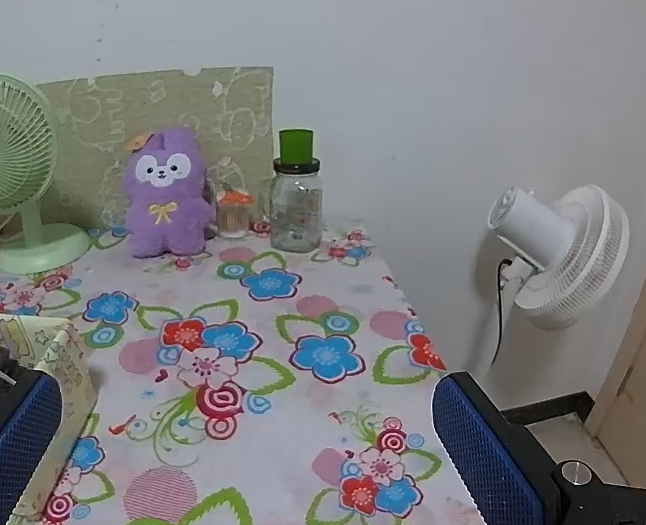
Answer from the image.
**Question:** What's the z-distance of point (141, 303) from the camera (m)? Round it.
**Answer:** around 0.55 m

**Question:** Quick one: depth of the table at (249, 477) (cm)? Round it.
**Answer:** around 33 cm

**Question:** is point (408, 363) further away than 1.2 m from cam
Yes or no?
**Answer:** no

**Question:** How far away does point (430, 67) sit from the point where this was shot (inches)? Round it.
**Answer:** around 30 in

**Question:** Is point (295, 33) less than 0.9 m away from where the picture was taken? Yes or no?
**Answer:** yes

